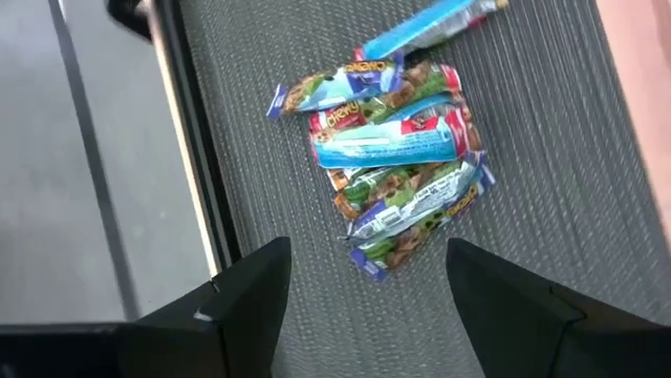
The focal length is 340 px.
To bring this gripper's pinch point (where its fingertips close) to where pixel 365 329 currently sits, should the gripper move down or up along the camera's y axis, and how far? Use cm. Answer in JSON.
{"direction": "down", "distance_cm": 10.8}

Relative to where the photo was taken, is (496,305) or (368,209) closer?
(496,305)

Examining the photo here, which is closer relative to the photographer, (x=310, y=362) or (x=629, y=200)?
(x=629, y=200)

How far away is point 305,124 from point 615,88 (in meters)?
0.26

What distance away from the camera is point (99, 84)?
1.47 metres

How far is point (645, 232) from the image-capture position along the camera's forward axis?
257 millimetres

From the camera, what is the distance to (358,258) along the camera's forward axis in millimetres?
296

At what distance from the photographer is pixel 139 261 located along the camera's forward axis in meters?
1.42

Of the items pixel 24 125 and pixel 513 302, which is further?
pixel 24 125

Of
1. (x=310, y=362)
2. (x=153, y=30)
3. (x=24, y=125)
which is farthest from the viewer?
(x=24, y=125)

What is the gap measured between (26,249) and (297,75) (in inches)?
77.59

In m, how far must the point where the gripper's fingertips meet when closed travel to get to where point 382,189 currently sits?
0.18

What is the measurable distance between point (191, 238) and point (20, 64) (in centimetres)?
124.2

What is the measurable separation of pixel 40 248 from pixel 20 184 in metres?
0.33

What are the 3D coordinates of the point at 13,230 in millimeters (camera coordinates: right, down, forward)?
(-1576, 185, 1627)

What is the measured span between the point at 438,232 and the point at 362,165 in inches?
3.55

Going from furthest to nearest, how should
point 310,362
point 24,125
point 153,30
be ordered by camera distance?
1. point 24,125
2. point 153,30
3. point 310,362

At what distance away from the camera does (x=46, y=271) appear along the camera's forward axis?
5.161 ft

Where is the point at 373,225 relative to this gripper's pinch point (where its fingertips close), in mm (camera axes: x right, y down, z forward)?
(18, 7, 163)

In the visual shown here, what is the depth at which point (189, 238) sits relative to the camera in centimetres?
134.0

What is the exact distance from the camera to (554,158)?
273 millimetres

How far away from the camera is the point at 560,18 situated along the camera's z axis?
0.27 metres

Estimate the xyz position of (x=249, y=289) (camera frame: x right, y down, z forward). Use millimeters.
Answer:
(-18, 20, 70)

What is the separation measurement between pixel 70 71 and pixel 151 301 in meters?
1.09

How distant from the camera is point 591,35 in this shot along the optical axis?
0.26m

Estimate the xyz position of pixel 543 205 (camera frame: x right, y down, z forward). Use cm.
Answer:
(16.8, 1.1, 27.5)

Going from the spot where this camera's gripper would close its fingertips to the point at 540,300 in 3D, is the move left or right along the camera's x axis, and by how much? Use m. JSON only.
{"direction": "right", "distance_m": 0.029}
